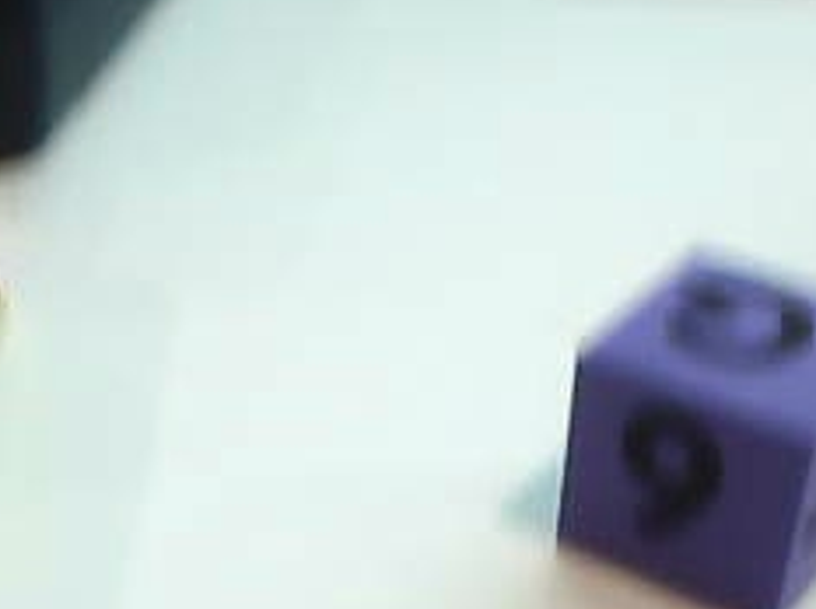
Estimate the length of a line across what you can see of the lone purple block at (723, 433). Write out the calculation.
True span ≈ 6.8 cm
Endpoints: (675, 592), (773, 274)
Span in the image = √((773 − 675)² + (592 − 274)²) = 333 px
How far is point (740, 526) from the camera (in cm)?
29.8
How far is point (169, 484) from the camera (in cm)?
33.9
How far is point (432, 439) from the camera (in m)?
0.36
